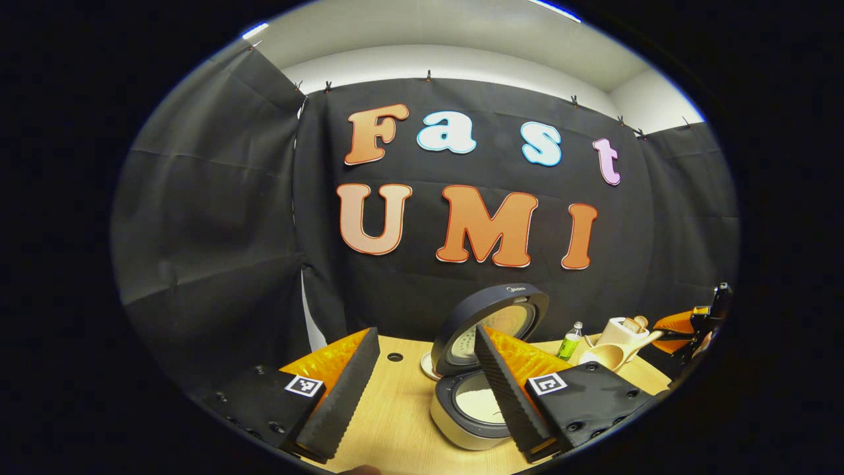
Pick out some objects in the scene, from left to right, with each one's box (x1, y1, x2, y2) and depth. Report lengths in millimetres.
- black curtain: [294, 79, 654, 341], 837 mm
- orange letter: [336, 183, 412, 255], 817 mm
- orange letter: [344, 104, 409, 165], 765 mm
- blue letter: [417, 111, 477, 154], 736 mm
- orange letter: [436, 185, 538, 267], 745 mm
- blue letter: [521, 122, 561, 166], 694 mm
- green bottle: [557, 321, 582, 361], 499 mm
- orange letter: [561, 204, 597, 270], 718 mm

